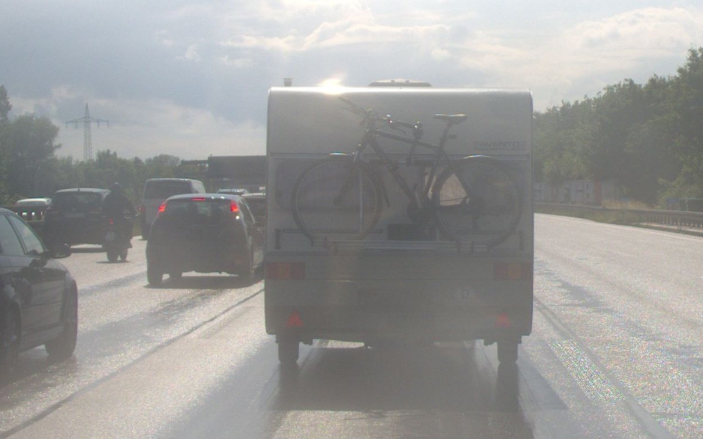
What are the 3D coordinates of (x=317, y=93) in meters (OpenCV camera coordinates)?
(-0.27, -1.00, 15.81)

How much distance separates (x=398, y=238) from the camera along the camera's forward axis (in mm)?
15527

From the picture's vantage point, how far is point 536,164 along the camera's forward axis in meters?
15.6

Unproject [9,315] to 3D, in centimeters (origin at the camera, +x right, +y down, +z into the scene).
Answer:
(-257, 71, 1508)

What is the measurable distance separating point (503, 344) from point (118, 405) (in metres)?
3.45

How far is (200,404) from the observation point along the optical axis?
46.3ft

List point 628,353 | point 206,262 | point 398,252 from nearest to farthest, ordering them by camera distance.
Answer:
point 398,252 → point 628,353 → point 206,262

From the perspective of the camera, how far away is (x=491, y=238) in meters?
15.5

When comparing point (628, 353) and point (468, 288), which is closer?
point (468, 288)

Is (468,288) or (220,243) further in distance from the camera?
(220,243)

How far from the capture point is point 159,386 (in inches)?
611

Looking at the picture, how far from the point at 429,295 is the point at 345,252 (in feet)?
2.67

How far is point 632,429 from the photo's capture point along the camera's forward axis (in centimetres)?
1258

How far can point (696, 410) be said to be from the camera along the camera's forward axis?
13.5 metres

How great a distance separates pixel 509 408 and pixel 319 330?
63.7 inches

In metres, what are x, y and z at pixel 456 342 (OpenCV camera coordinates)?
(0.85, 0.99, 16.06)

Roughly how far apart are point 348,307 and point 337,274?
27cm

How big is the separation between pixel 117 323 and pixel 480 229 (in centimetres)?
767

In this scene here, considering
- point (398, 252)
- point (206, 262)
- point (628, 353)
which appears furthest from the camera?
point (206, 262)

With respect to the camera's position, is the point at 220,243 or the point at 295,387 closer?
the point at 295,387

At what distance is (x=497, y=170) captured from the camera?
15.6m

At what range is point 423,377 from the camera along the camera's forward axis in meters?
16.1

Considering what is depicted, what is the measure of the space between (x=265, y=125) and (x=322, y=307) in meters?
1.47
